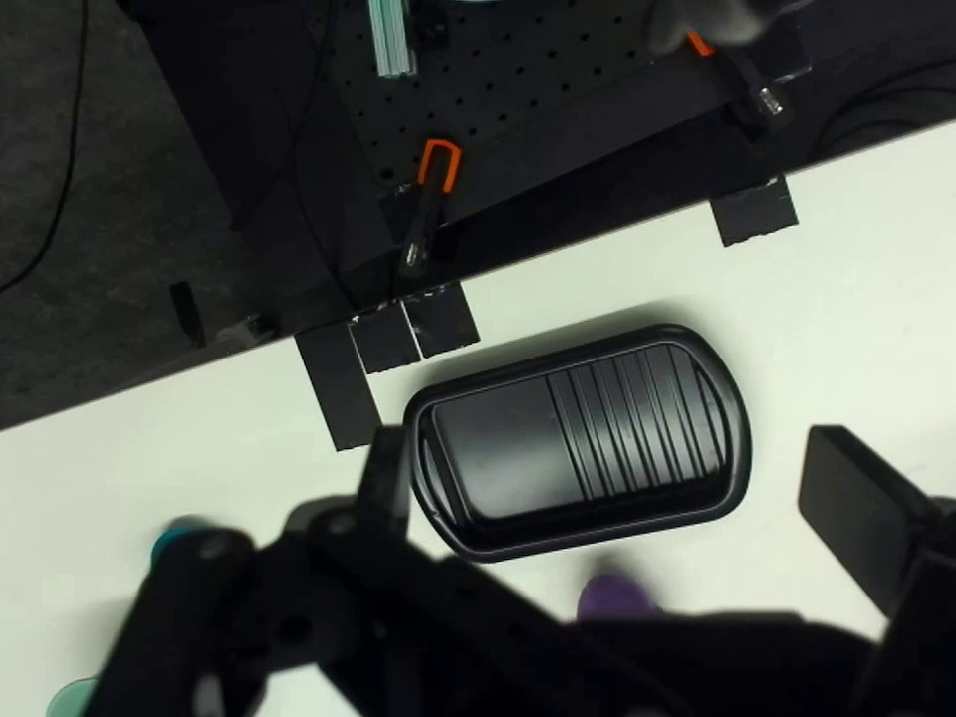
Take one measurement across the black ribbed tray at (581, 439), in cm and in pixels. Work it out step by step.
True size ~ 15.2 cm
Edges: (560, 351), (596, 542)
Size in pixels = sqrt((596 - 560)**2 + (542 - 351)**2) = 194 px
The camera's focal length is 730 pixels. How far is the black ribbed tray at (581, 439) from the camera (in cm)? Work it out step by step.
Depth = focal length * true size / size in pixels = 730 * 15.2 / 194 = 57.2 cm
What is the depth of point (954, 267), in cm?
48.1
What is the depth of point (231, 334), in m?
1.479
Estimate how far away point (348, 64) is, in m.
0.533
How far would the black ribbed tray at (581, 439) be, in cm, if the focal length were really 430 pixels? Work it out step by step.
Depth = focal length * true size / size in pixels = 430 * 15.2 / 194 = 33.7 cm
